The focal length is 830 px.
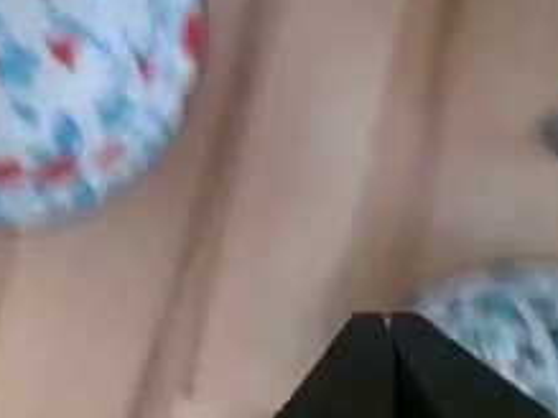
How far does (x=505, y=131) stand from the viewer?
0.30 meters

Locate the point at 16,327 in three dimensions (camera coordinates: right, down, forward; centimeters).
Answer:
(-8.8, 4.0, 28.3)

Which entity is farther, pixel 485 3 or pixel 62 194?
pixel 485 3

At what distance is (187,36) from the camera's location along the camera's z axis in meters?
0.23

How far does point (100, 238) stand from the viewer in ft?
0.94

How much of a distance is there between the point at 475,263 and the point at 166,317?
0.370 ft

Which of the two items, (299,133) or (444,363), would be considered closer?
(444,363)

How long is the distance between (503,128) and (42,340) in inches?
7.01

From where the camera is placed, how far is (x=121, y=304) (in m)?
0.29

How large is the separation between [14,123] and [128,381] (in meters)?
0.10

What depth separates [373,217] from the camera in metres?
0.29

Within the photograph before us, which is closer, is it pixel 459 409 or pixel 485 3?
pixel 459 409

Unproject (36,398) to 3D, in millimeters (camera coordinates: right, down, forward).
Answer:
(-82, 65, 285)

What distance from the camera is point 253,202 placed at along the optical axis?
291 mm

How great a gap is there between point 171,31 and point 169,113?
0.085 feet

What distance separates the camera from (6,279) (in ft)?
0.93

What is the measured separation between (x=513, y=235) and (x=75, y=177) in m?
0.16

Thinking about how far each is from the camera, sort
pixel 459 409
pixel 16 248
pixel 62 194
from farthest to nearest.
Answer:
pixel 16 248
pixel 62 194
pixel 459 409

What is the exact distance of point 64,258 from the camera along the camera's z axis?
284 mm

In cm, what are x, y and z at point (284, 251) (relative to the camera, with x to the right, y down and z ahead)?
(0.2, 1.5, 29.3)

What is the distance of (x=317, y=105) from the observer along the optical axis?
28.9cm

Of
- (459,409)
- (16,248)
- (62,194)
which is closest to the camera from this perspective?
(459,409)
